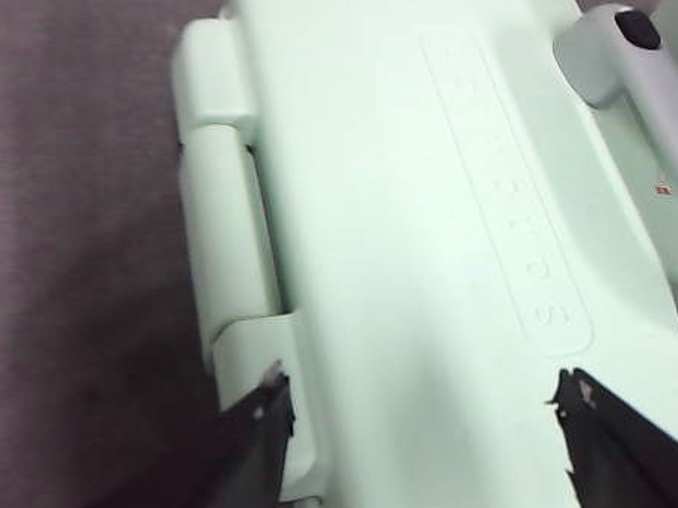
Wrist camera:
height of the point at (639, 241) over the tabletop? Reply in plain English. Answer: Its height is 9.2 centimeters.
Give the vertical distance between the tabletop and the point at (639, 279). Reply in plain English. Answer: Its height is 9.2 centimeters.
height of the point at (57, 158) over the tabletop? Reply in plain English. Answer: Its height is 0.0 centimeters.
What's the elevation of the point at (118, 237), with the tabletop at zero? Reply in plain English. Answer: It's 0.0 centimeters up.
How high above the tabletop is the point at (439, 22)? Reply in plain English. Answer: Its height is 8.9 centimeters.
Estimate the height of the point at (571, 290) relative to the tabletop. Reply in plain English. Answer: It's 9.1 centimeters up.
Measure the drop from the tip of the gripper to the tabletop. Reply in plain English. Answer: The drop is 16.9 centimeters.
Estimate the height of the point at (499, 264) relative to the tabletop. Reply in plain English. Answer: Its height is 9.1 centimeters.
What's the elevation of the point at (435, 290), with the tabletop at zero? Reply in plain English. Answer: Its height is 9.0 centimeters.
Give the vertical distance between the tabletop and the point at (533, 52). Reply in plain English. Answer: It's 8.9 centimeters up.
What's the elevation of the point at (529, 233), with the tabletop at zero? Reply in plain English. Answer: Its height is 9.1 centimeters.
